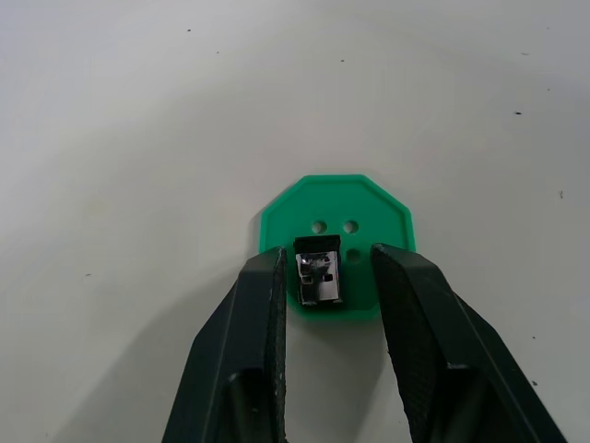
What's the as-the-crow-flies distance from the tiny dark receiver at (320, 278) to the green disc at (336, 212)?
2.4 centimeters
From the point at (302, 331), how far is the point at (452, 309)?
4.5 centimeters
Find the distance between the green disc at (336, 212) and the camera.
11.4 centimeters
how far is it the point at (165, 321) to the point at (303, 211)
5.4 centimeters
